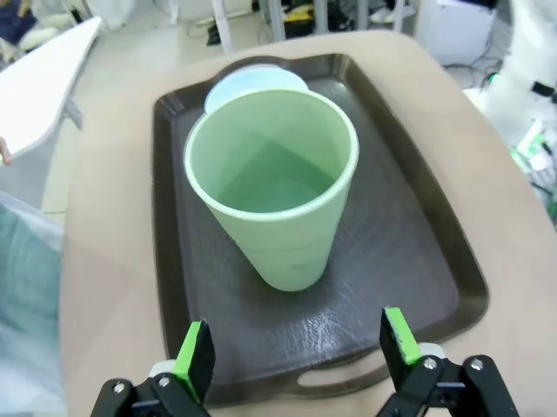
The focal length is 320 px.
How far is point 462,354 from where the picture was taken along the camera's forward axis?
23.5 centimetres

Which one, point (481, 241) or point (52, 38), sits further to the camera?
point (52, 38)

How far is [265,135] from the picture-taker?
0.664ft

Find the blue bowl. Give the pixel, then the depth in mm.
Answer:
(253, 80), 351 mm

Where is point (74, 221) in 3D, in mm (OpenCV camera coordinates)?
(-260, 11, 345)

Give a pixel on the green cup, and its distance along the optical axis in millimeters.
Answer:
[274, 186], 248 millimeters

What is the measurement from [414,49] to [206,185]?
47.8 cm

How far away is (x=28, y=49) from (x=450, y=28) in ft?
11.73

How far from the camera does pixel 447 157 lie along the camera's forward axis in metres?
0.34

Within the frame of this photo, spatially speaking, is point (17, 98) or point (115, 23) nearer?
point (17, 98)

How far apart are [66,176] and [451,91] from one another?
6.429ft

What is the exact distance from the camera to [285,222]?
13.8cm

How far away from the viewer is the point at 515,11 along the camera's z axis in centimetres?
34.2

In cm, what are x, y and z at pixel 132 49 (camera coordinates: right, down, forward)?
(-130.2, -146.8, 234.9)

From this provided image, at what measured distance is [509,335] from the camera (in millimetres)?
234

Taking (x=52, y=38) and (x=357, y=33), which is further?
(x=52, y=38)

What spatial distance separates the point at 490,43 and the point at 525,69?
100.25 inches

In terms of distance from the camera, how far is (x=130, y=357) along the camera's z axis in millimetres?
260

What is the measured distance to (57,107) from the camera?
53.2cm
